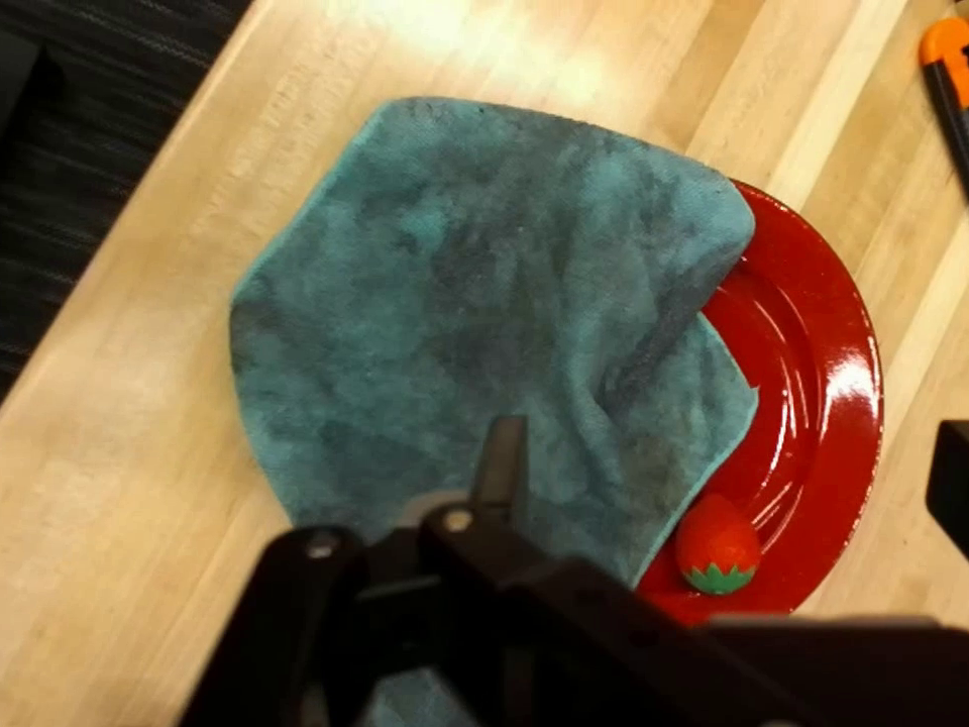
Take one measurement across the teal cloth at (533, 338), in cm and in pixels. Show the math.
Real size ≈ 25.2 cm
Opposite edges: (237, 288), (741, 374)
Size in the image = √((741 − 237)² + (374 − 288)²) = 511 px
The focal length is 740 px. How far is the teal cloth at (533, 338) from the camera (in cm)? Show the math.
Distance = focal length × real size ÷ size in the image = 740 × 25.2 ÷ 511 = 36.5 cm
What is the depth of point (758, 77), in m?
0.411
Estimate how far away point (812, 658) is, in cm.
8.9
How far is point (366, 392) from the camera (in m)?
0.329
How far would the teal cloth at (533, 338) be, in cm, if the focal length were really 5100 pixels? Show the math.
Distance = focal length × real size ÷ size in the image = 5100 × 25.2 ÷ 511 = 251.5 cm
